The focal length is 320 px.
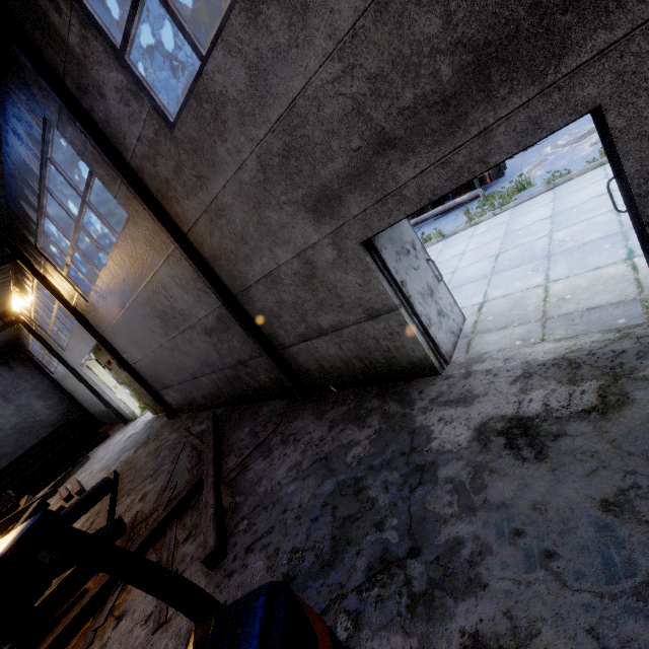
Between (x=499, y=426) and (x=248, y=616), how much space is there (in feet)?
9.07

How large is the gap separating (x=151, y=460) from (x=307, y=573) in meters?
8.14

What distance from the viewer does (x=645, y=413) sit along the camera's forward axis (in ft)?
8.57

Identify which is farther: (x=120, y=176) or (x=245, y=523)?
(x=120, y=176)

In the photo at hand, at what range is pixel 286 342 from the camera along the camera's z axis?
604 centimetres

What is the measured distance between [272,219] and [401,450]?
11.3 ft

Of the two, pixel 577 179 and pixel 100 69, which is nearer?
pixel 100 69

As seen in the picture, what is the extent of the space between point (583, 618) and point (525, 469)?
1.05 meters

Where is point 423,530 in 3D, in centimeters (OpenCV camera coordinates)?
(89, 185, 291)

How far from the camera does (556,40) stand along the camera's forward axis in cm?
228

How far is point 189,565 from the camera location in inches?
177

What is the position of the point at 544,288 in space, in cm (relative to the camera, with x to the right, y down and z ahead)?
(341, -56, 504)

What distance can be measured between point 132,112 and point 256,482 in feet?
19.1

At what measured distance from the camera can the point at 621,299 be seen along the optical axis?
3.90 meters

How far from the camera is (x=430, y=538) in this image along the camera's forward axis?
2.82 metres

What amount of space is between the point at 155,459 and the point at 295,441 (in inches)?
243

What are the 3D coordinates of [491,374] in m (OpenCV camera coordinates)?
(2.07, 0.62, 4.03)

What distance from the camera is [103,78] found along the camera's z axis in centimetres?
452

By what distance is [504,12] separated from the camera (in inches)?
91.4

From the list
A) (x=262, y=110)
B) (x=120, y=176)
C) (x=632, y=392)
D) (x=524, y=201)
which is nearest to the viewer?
(x=632, y=392)

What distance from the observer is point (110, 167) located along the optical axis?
221 inches

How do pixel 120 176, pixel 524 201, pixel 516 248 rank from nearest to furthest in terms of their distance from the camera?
pixel 120 176 → pixel 516 248 → pixel 524 201
